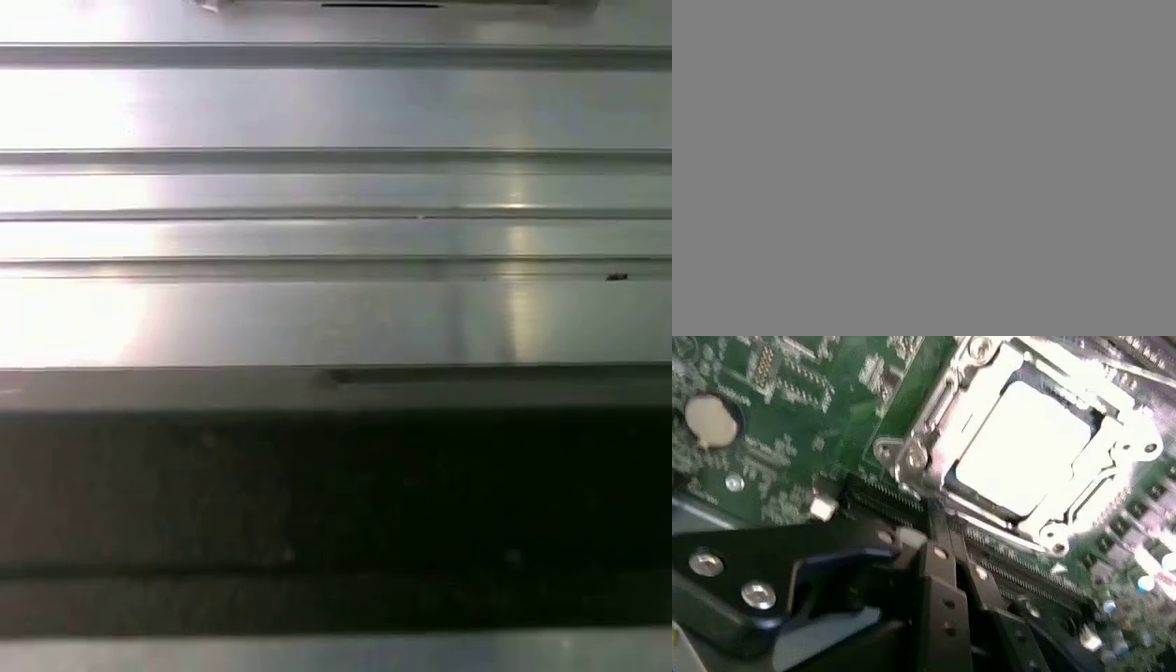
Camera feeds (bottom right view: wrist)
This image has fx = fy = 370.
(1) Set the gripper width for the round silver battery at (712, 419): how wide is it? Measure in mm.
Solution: roughly 22 mm
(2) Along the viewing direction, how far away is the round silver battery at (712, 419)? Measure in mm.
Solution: roughly 146 mm
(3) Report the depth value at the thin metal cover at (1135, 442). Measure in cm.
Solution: roughly 14.7 cm
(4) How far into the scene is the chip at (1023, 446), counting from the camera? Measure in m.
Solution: roughly 0.145 m
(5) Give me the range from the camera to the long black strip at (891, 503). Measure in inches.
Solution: roughly 6.6 in
